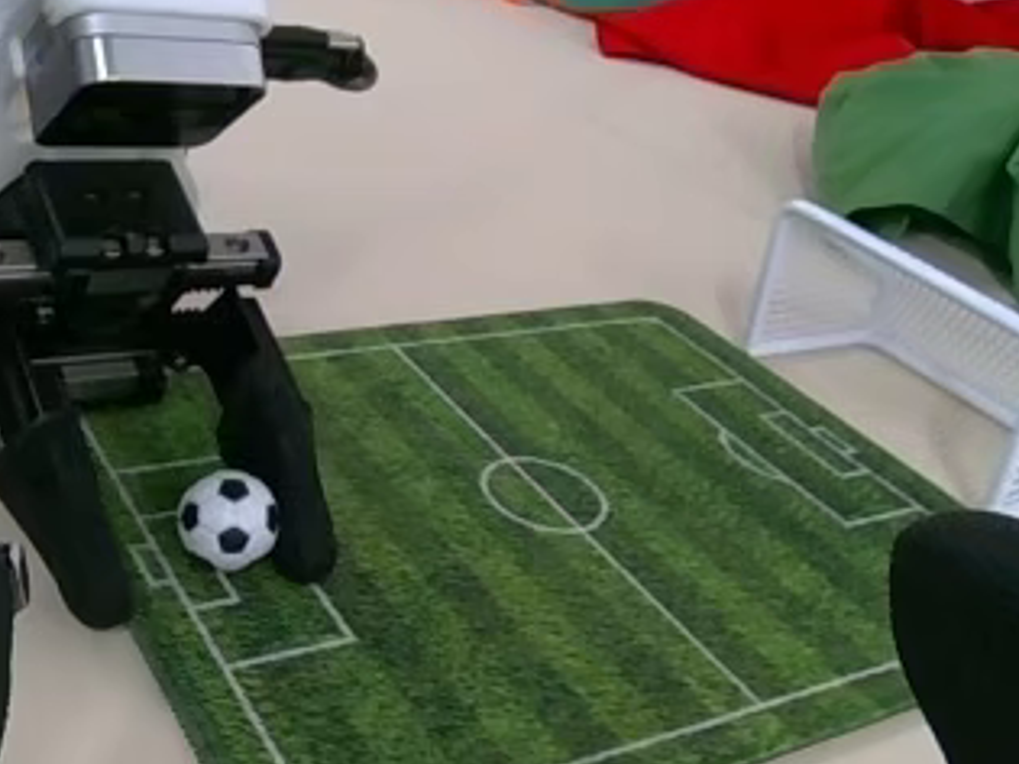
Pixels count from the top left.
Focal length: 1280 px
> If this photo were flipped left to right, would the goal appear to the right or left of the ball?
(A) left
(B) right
A
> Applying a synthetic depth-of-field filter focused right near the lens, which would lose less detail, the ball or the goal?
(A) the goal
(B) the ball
B
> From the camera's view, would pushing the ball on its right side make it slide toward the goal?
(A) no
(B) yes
A
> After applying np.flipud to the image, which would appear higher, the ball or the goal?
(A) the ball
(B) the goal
A
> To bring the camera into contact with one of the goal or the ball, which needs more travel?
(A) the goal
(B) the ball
A
